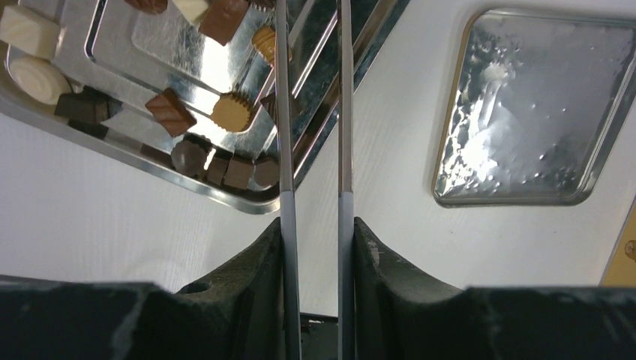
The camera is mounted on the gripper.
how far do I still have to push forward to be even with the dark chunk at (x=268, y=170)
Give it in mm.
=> ~107 mm
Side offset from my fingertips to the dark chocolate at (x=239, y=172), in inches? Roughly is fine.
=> left: 3 in
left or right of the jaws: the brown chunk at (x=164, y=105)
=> left
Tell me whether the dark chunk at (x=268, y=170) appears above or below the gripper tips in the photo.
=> above
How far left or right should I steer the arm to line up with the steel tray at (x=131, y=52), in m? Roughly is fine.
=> left: 0.14 m
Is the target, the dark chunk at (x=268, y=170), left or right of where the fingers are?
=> left
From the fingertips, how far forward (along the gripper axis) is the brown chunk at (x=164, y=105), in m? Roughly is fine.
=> ~0.12 m
